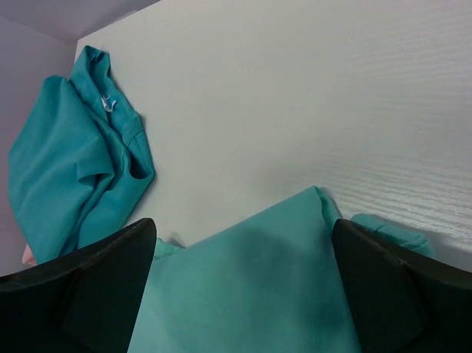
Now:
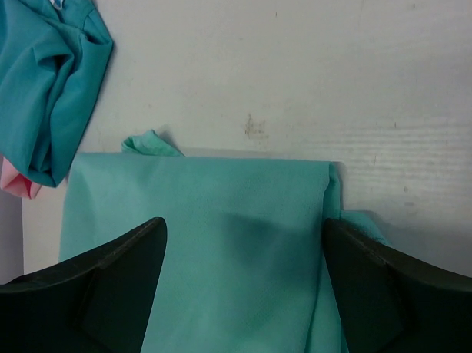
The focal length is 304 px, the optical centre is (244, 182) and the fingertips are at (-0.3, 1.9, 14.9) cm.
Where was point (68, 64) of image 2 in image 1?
[108, 180]
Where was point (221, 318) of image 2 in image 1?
out of view
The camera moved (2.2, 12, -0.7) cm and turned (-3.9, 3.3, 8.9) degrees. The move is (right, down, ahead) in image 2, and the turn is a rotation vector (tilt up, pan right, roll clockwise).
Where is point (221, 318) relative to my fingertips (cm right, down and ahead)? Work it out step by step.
Same point in image 1: out of view, so can't triangulate
Depth ≈ 17.1 cm
Right of the camera ≈ -1.3 cm
Down from the camera ≈ 7.8 cm
From the fingertips = (right, down, depth) - fingertips = (-1.3, 7.8, 17.1) - (-0.3, 1.9, 14.9) = (-1.0, 5.9, 2.2) cm
Between the fingers? no
